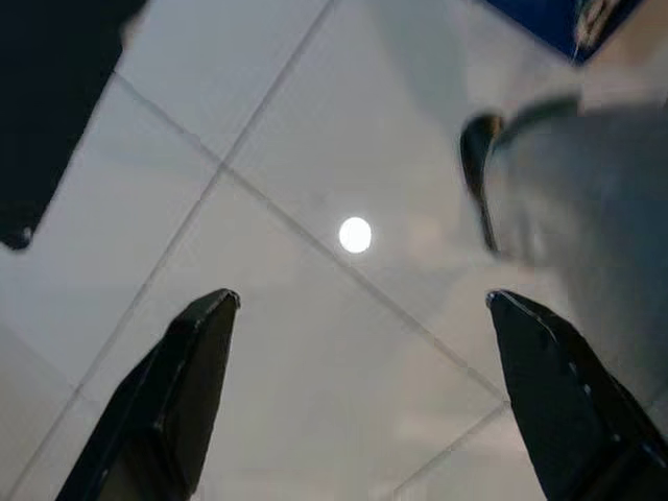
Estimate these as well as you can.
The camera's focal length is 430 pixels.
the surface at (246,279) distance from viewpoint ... 0.679 m
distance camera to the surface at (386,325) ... 0.655 m
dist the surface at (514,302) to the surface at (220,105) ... 0.597 m
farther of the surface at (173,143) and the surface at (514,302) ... the surface at (173,143)
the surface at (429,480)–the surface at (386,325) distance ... 0.297 m
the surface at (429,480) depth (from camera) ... 0.720 m
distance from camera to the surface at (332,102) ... 0.585 m
